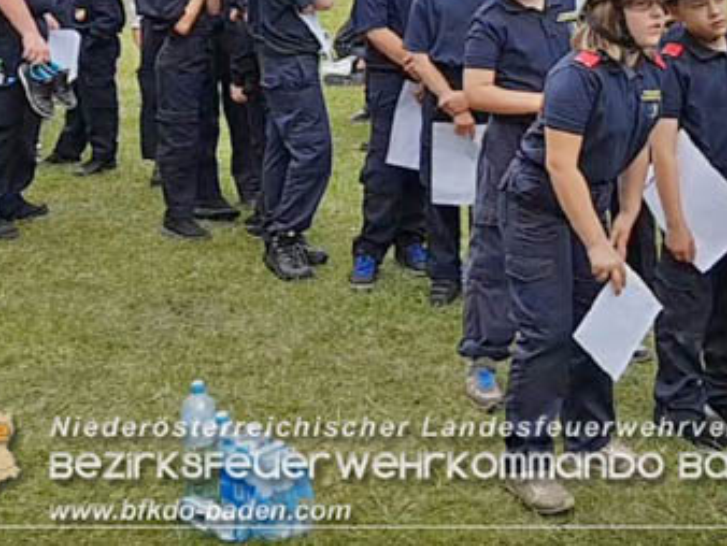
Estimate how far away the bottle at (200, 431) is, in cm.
433.6
